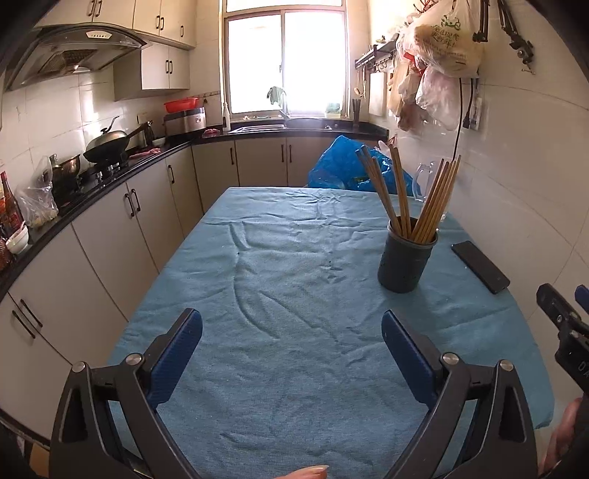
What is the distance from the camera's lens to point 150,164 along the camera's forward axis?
103.0 cm

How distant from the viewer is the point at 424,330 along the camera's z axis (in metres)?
0.27

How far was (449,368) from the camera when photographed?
2.28 inches

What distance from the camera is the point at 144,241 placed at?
3.475 ft

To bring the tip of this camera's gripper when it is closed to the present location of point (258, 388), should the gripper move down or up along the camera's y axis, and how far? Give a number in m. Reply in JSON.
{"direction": "down", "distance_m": 0.124}

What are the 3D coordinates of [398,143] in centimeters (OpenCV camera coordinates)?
(64.9, -62.6, 117.1)

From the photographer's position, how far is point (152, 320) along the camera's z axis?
0.28m

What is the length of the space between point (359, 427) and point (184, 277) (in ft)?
1.14

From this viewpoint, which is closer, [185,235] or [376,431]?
[376,431]

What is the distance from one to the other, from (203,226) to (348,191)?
436mm

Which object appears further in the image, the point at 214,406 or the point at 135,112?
the point at 135,112

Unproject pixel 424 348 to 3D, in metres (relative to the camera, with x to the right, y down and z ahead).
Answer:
(0.053, 0.041, 0.073)

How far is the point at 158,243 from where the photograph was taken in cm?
120.4

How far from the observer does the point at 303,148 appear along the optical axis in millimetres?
1473

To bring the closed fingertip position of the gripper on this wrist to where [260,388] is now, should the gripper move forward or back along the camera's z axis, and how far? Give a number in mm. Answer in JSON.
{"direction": "forward", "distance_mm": 85}

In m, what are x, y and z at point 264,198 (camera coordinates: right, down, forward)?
(-0.079, -0.135, 0.624)

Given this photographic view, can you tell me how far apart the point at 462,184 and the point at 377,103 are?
44.62 inches

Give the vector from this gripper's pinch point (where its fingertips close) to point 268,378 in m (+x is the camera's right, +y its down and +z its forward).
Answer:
(-0.027, 0.116, 0.097)

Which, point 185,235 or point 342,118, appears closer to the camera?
point 185,235

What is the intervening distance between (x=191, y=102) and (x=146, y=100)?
44.0 centimetres

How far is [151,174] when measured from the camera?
1.06 metres

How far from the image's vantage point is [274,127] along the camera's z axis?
169.0 cm

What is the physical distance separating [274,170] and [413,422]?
5.304 feet

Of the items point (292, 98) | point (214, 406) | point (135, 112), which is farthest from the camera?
point (292, 98)

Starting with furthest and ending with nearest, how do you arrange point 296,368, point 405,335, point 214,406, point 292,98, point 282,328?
1. point 292,98
2. point 282,328
3. point 296,368
4. point 214,406
5. point 405,335

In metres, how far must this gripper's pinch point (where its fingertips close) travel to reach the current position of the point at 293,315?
0.19

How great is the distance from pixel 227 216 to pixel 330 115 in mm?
1777
